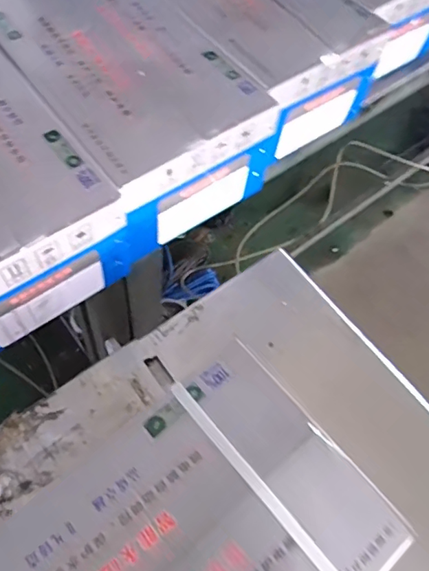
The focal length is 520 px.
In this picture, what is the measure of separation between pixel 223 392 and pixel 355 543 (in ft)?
0.545

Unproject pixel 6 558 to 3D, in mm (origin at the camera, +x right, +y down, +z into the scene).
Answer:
(-168, 220, 425)

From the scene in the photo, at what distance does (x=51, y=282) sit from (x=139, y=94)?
0.810 ft

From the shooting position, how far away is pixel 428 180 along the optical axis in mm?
1779

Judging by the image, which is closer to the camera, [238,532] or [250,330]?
[238,532]

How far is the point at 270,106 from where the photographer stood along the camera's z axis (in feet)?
2.040

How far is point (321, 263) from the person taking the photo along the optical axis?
5.481 feet

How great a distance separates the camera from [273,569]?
441 millimetres

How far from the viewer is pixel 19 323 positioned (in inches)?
23.27

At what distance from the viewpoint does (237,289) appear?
743 mm

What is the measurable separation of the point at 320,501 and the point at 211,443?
10.5 cm

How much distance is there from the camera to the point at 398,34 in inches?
31.96

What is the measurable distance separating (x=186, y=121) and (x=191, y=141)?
28 mm

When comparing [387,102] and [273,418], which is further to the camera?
[387,102]

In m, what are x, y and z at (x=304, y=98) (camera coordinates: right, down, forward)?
(0.119, -0.249, 0.679)

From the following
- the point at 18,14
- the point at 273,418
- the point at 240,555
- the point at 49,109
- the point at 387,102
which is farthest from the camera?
the point at 387,102

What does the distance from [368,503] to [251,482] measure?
0.352 ft

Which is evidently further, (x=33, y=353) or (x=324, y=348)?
(x=33, y=353)

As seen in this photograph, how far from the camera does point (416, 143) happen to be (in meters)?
1.825

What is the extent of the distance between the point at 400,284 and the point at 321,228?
1.161 feet

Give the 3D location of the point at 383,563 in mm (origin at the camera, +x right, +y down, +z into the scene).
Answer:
(141, 232, 454)

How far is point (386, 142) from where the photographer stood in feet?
6.103

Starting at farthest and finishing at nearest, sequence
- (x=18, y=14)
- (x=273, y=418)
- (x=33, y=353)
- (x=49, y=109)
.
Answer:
(x=33, y=353) → (x=18, y=14) → (x=49, y=109) → (x=273, y=418)
